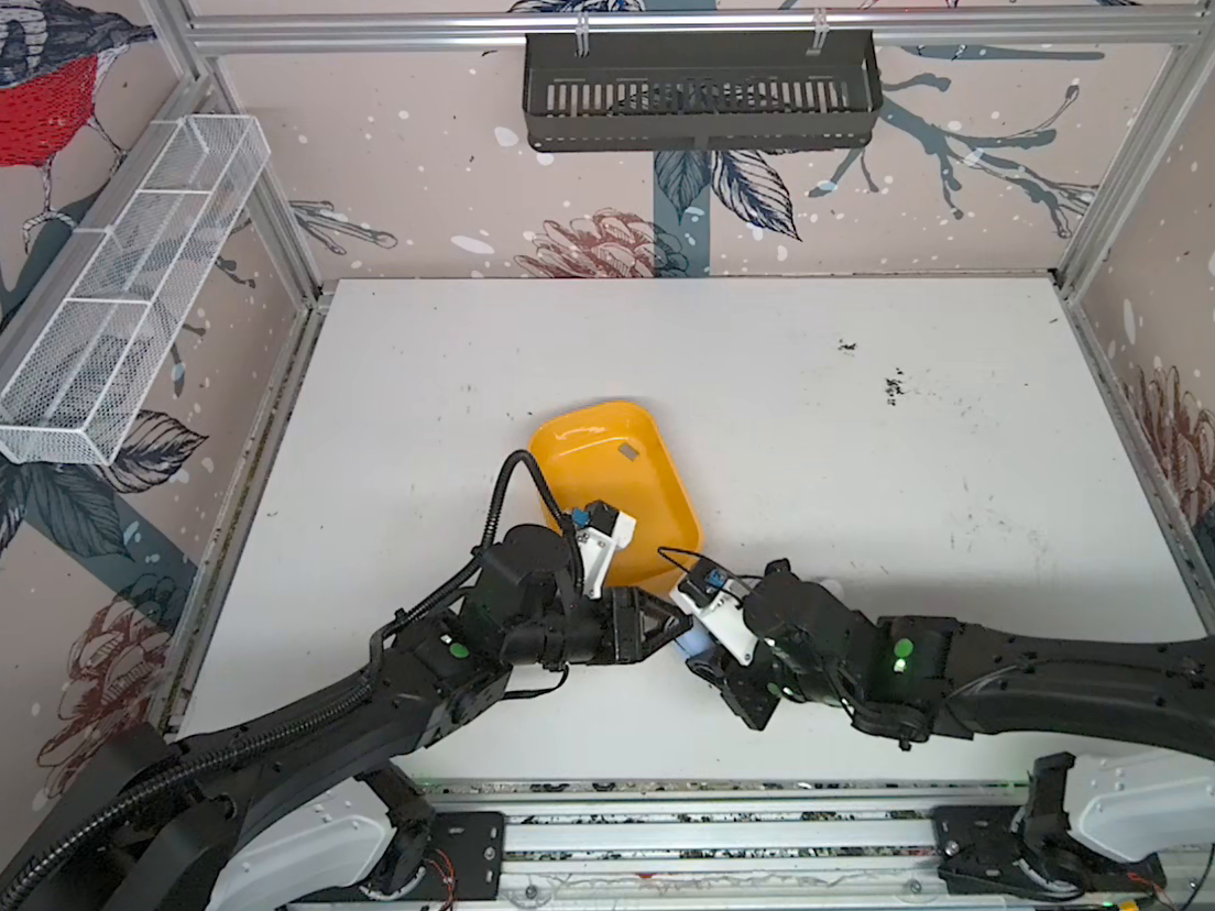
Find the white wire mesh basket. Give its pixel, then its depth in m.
(76, 376), 0.726 m
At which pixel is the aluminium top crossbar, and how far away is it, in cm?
(170, 30), 92.6 cm
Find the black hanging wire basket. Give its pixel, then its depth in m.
(698, 91), 1.058 m
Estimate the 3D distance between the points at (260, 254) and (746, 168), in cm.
72.0
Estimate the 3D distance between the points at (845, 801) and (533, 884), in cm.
31.2
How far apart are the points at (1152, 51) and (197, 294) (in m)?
1.133
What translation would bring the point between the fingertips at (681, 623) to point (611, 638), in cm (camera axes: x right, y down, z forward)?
-6.5, -1.5, -8.4
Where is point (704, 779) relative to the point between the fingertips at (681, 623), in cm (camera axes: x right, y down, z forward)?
2.4, 16.7, 2.5
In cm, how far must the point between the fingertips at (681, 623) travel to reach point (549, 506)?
17.5
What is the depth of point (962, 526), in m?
0.972
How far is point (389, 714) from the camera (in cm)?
55.1
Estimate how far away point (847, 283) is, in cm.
124.1
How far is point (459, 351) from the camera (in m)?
1.162
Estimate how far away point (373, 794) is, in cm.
64.7
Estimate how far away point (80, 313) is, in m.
0.748
